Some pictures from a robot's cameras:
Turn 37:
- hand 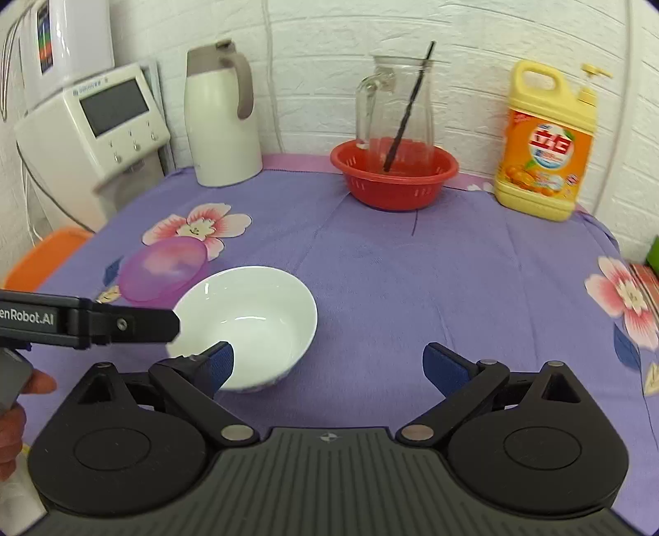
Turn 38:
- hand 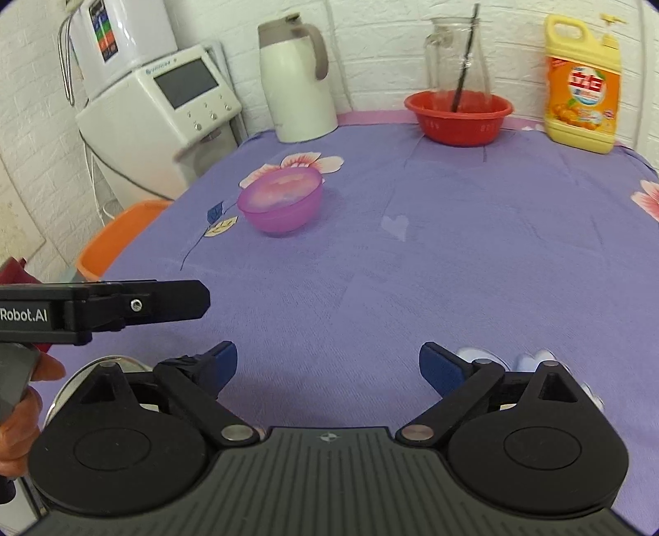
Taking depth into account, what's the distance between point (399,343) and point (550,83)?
48 cm or so.
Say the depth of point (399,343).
Somewhere near 21 cm.
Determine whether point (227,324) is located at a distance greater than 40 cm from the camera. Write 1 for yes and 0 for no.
0
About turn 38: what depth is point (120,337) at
I'd say 27 cm.
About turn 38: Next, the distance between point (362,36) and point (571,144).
Just about 44 cm.
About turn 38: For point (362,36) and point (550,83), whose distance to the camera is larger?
Point (362,36) is more distant.
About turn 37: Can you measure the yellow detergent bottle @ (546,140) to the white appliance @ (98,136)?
It's about 75 cm.
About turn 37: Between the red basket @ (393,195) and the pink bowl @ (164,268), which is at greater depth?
It would be the red basket.
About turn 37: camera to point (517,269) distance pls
The camera is 30 cm from point (517,269).
